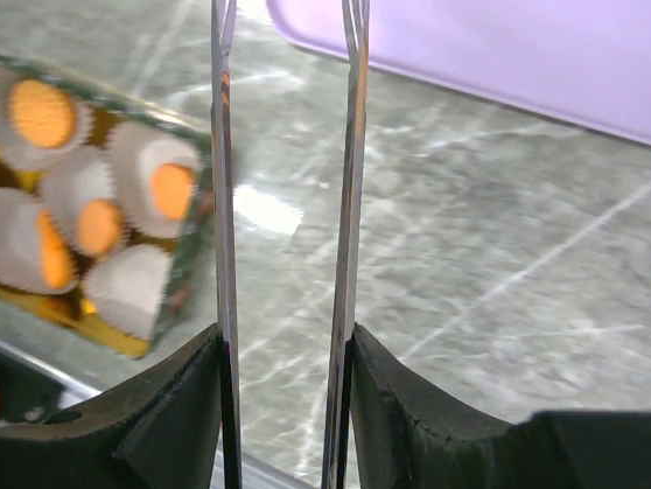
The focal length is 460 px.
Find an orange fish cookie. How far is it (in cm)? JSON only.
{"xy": [41, 111], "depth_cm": 32.5}
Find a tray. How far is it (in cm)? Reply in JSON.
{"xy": [582, 63], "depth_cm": 27.3}
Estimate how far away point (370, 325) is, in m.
0.358
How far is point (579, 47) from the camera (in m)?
0.270
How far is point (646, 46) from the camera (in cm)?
26.4
